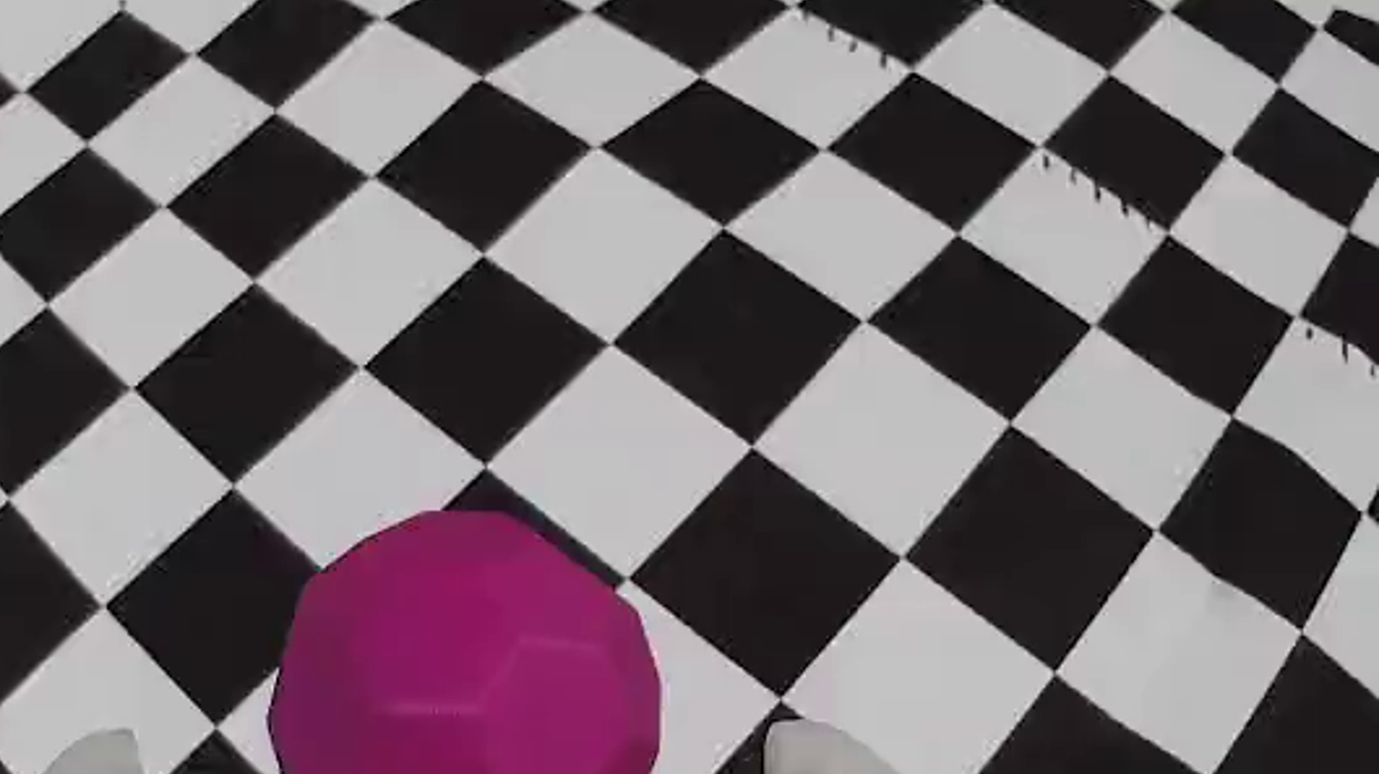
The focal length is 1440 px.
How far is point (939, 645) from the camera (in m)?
0.142
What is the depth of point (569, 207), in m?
0.169
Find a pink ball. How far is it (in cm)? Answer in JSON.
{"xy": [467, 702], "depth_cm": 10.7}
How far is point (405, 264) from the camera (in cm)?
16.6
